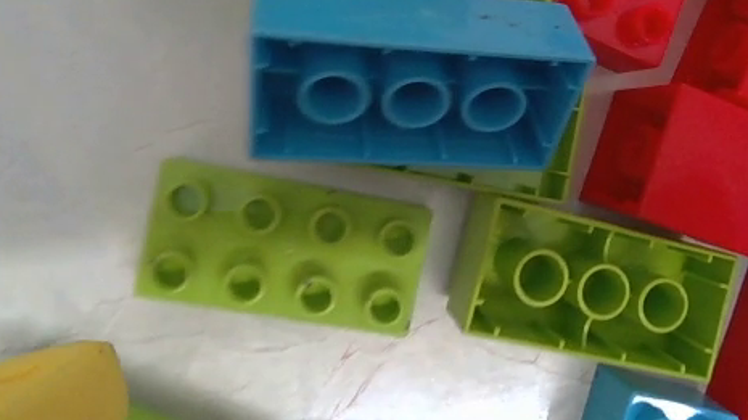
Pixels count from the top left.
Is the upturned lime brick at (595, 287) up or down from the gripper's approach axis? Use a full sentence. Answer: In the end effector's frame, the vertical direction toward the upturned lime brick at (595, 287) is down.
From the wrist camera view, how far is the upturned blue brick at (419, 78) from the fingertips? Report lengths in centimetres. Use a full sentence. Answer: Measured at the fingertips, my distance to the upturned blue brick at (419, 78) is 5.2 centimetres.
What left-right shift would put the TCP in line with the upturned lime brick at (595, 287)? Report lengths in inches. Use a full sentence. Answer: I need to move sideways to line up with the upturned lime brick at (595, 287), and the move is 1.5 inches to the right.
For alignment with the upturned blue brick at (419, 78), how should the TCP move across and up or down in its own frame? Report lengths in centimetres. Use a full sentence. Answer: The alignment correction needed for the upturned blue brick at (419, 78) in gripper coordinates is 0.3 centimetres to the left and 3.1 centimetres up.
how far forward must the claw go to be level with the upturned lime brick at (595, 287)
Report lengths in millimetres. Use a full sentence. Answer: To be level with the upturned lime brick at (595, 287), the gripper must still advance 53 millimetres.
